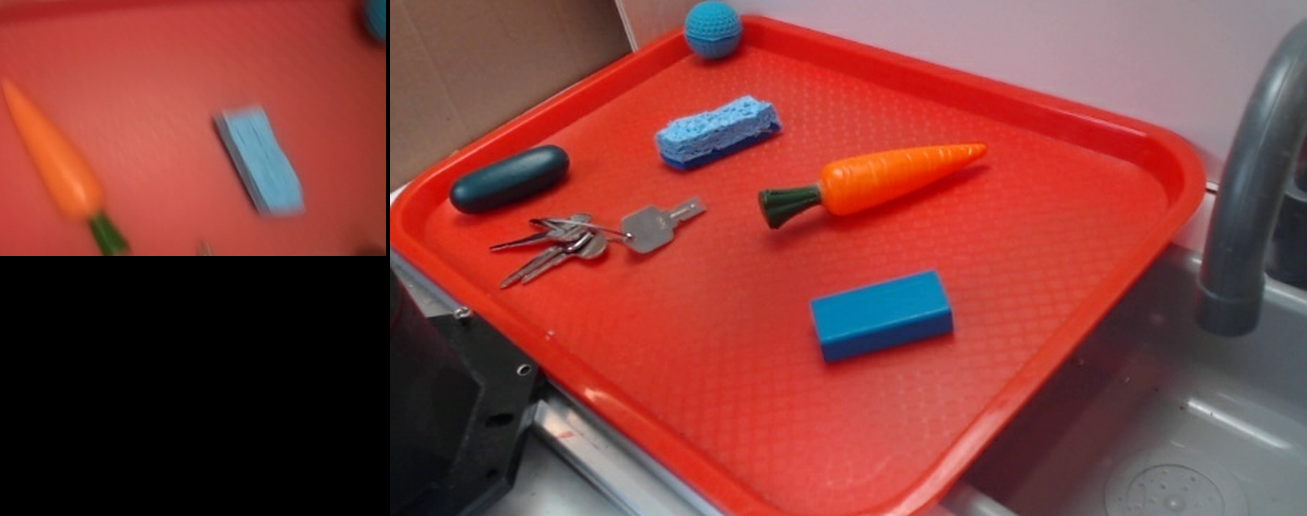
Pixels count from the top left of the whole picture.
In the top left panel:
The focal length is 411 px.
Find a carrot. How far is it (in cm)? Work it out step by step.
Location: (56, 162)
Endpoints: (44, 180), (83, 157)
Span in the image = sqrt((83 - 44)**2 + (180 - 157)**2) = 45 px
Actual span ~ 2.8 cm
Depth = focal length * actual span / span in the image = 411 * 2.8 / 45 = 25.6 cm
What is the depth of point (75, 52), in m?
0.259
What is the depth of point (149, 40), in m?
0.261
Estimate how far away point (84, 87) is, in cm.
26.0
